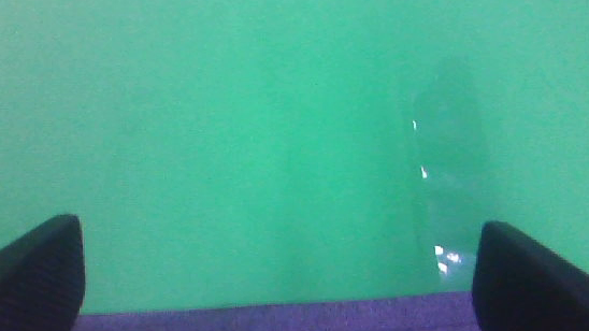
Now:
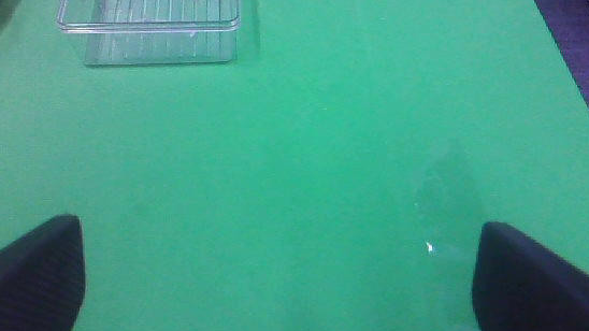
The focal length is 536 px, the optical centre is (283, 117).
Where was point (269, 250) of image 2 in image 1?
[262, 176]
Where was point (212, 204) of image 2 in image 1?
[204, 126]
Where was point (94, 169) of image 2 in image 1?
[76, 84]
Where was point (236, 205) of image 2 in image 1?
[229, 127]
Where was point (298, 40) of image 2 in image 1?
out of view
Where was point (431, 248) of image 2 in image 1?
[425, 175]
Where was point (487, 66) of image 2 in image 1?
out of view
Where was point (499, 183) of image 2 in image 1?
[502, 105]
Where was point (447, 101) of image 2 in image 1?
[460, 9]
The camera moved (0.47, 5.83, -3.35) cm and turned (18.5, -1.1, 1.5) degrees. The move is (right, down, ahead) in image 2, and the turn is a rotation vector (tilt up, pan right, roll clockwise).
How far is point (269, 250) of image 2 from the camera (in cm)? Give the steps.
Match in image 1: (262, 176)
Lens distortion: small
Without the rotation = (262, 176) rotated by (-18.5, 1.1, -1.5) degrees = (275, 365)
Parallax in y = 365 - 250 = 115 px
Pixels from centre = 365 - 117 = 248 px
Depth = (focal length * move down - pixels from centre * move ahead) / parallax = (536 * 5.83 - 248 * (-3.35)) / 115 = (3124.88 - (-830.8)) / 115 = 3955.68 / 115 = 34.4 cm
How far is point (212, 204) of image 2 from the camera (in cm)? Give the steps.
Match in image 1: (204, 126)
Lens distortion: small
Without the rotation = (204, 126) rotated by (-18.5, 1.1, -1.5) degrees = (213, 308)
Parallax in y = 308 - 204 = 104 px
Pixels from centre = 308 - 117 = 191 px
Depth = (focal length * move down - pixels from centre * move ahead) / parallax = (536 * 5.83 - 191 * (-3.35)) / 104 = (3124.88 - (-639.85)) / 104 = 3764.73 / 104 = 36.2 cm
